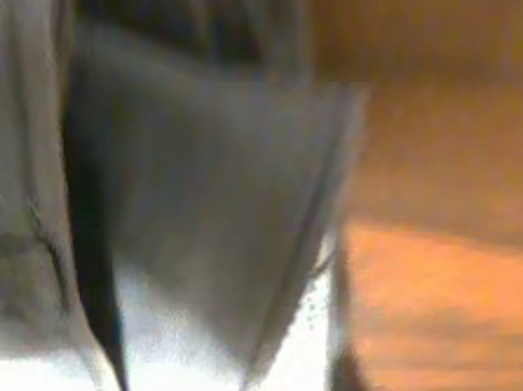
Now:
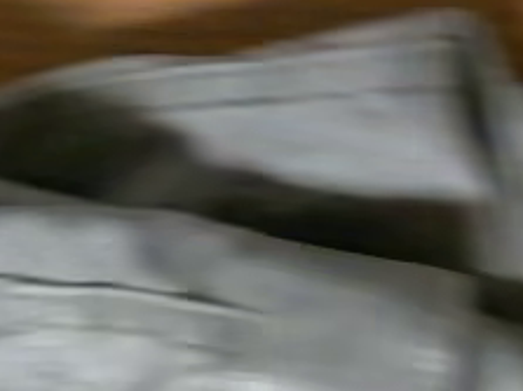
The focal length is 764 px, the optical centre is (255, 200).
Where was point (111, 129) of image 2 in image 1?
out of view
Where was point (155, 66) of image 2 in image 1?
out of view
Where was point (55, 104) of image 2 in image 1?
out of view
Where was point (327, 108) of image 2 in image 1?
out of view
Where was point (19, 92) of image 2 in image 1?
out of view
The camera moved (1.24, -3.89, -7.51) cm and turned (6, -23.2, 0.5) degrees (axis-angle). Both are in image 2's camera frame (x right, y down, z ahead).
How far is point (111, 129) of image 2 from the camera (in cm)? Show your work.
Match in image 1: out of view, so can't triangulate
Estimated depth ≈ 19.6 cm
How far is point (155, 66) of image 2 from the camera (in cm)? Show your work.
Match in image 1: out of view, so can't triangulate
Estimated depth ≈ 19.2 cm
